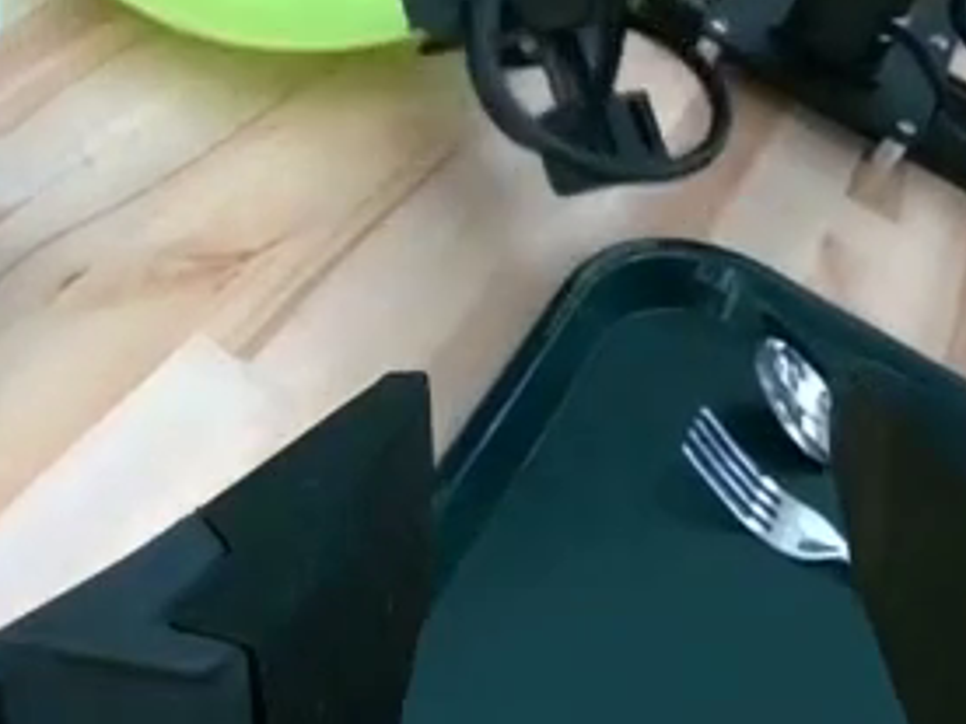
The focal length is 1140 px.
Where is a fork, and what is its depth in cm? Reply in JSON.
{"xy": [768, 508], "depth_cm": 39.6}
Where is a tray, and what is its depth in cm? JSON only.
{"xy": [649, 697], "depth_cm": 33.7}
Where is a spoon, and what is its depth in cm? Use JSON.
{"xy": [799, 396], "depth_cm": 43.1}
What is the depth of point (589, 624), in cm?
34.8
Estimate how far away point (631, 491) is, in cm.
38.8
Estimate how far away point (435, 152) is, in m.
0.489
